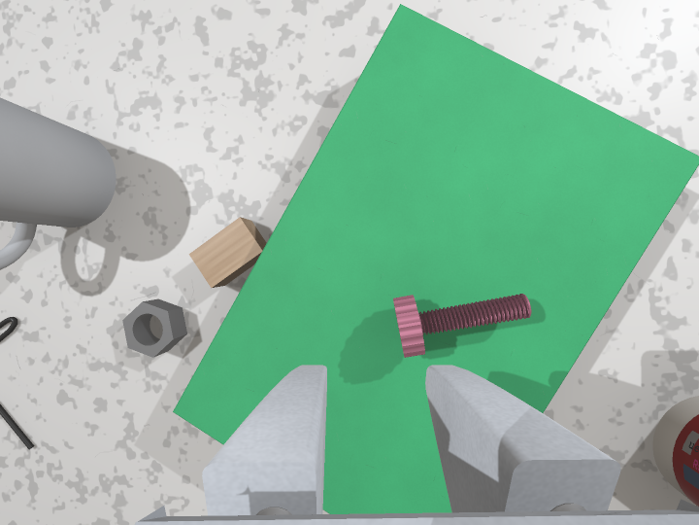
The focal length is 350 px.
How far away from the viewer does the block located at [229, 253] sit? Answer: 22.2 cm
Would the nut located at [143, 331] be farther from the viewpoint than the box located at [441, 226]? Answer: Yes
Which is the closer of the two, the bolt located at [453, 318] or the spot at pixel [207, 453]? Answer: The bolt located at [453, 318]
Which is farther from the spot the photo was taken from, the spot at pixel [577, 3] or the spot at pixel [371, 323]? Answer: The spot at pixel [577, 3]
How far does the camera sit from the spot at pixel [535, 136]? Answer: 18.0 cm
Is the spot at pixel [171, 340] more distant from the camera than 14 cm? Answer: Yes
